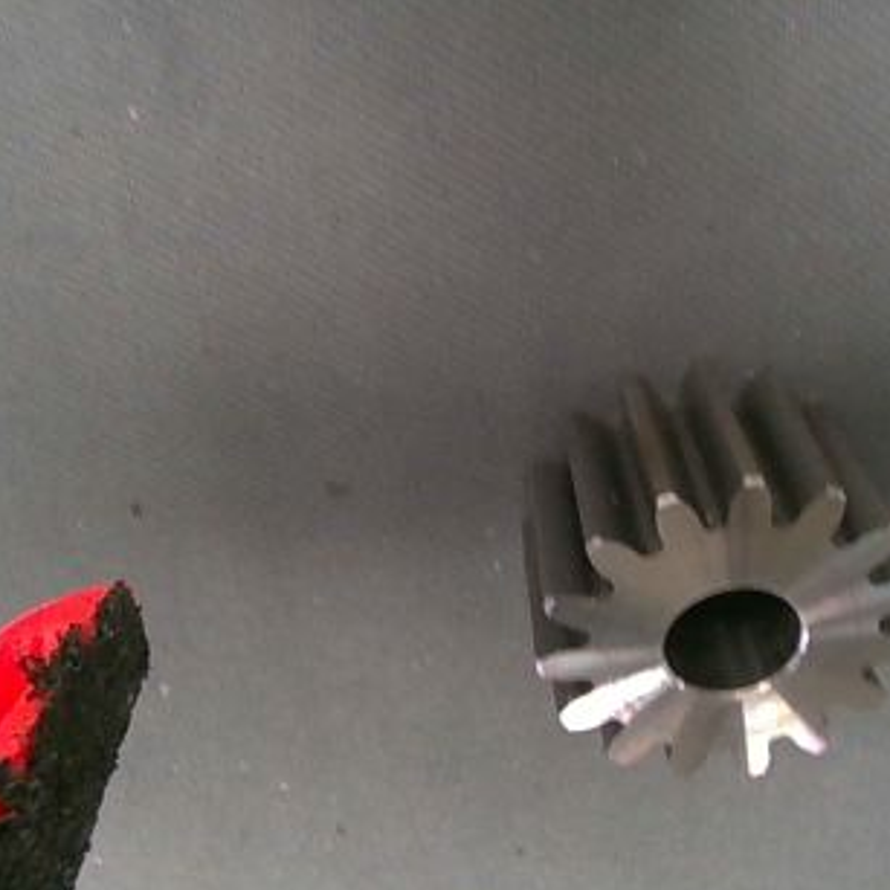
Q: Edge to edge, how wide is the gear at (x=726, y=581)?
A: 4.0 centimeters
